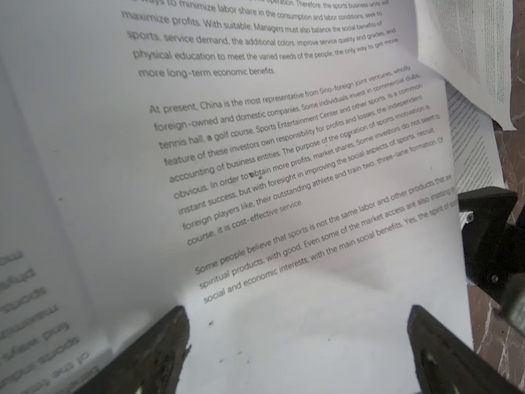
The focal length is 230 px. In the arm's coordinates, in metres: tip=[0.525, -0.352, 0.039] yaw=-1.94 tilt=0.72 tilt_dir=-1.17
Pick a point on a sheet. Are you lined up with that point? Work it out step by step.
Sheet: at (289, 142)
Spot straight below the gripper: (270, 298)
Error right in the picture ≈ 0.009 m
Error up in the picture ≈ 0.072 m
Picture right, in the arm's axes = (cos(yaw), sin(yaw)) = (cos(-1.94), sin(-1.94)) = (-0.361, -0.933)
Picture up, in the arm's axes = (-sin(yaw), cos(yaw)) = (0.933, -0.361)
Move = error right * picture right + error up * picture up = 0.009 * (-0.361, -0.933) + 0.072 * (0.933, -0.361) = (0.064, -0.034) m
Target = tip + move = (0.525, -0.352) + (0.064, -0.034) = (0.589, -0.386) m
Distance to move = sqrt(0.064^2 + (-0.034)^2) = 0.072 m
Lined up (within 0.02 m)? 0.072 >= 0.02, so no
